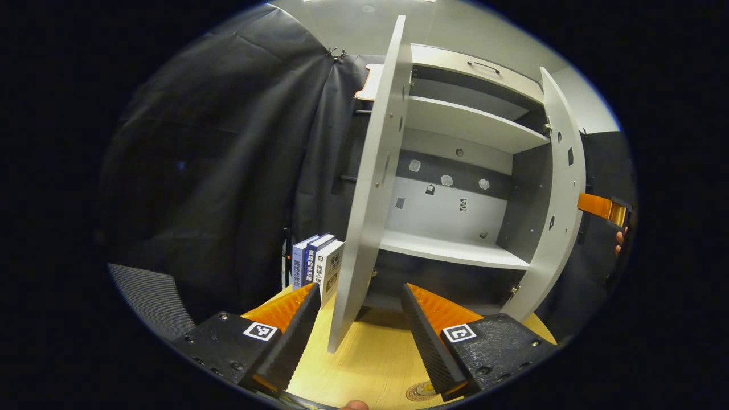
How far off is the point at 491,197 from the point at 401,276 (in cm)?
49.1

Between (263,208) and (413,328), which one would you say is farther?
(263,208)

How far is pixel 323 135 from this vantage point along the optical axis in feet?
2.492

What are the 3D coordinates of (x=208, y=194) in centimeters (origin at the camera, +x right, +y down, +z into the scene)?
(-46.8, -4.7, 40.0)

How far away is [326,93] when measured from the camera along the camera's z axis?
73.8cm

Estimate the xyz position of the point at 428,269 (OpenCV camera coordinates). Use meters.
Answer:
(0.238, 0.255, 0.611)

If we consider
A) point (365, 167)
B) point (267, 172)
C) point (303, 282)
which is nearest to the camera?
point (365, 167)

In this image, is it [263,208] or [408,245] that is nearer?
[408,245]

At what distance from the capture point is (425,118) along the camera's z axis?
0.515 meters

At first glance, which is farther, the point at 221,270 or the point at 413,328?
the point at 221,270

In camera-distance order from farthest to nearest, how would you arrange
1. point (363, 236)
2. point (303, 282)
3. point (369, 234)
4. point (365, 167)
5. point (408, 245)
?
point (303, 282) > point (408, 245) > point (369, 234) > point (363, 236) > point (365, 167)

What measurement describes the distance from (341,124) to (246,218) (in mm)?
624

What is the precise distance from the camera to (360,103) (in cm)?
74.8

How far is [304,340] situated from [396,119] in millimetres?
304

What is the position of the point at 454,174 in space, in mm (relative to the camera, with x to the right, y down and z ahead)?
(340, -145, 620)

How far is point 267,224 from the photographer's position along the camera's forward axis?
0.637m

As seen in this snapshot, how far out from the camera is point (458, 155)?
60.7cm

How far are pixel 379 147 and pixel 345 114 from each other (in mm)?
761

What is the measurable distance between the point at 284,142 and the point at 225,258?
0.540 meters

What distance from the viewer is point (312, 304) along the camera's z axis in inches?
4.37

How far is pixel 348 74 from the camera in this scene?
73.9 centimetres

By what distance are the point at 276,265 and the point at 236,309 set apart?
32.2 cm

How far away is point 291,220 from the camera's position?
77.3 centimetres
